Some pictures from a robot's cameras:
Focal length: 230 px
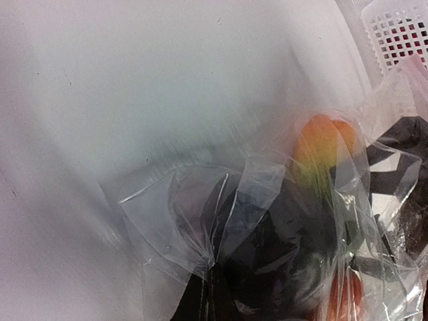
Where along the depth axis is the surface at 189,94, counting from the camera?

~13 cm

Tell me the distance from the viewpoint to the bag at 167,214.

~13 cm

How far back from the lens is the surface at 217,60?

~14 cm

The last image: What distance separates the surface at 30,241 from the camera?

~10 cm

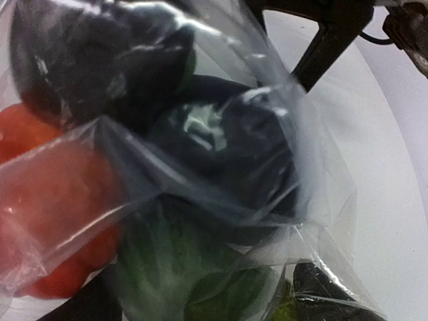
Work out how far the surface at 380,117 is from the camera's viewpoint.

~30 cm

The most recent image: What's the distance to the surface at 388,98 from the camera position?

~36 cm

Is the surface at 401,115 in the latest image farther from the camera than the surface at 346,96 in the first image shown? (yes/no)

Yes

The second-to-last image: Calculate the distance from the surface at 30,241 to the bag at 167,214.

~9 cm

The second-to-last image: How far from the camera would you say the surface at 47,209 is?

~10 cm

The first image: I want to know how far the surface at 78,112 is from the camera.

~11 cm

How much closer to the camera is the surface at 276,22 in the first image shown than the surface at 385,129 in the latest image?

13 cm

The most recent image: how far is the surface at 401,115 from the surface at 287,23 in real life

~29 cm

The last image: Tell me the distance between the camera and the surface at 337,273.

~16 cm

